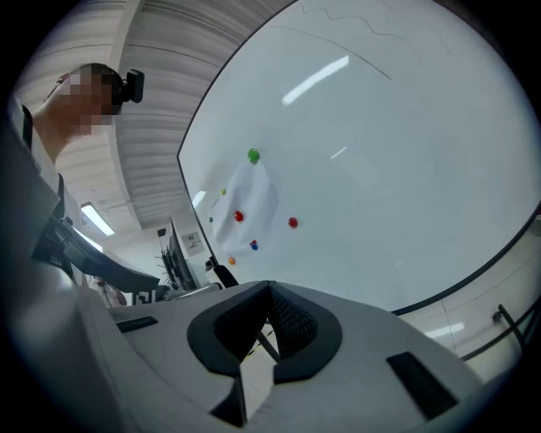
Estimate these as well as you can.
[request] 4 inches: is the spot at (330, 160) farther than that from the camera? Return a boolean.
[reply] True
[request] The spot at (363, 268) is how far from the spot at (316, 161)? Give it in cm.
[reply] 26.2 centimetres
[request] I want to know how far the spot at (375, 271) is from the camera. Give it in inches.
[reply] 8.8 inches
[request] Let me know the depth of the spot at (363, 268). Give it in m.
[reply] 0.239 metres
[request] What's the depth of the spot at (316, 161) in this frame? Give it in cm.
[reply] 25.7 centimetres
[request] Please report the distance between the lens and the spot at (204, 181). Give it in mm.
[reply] 528 millimetres
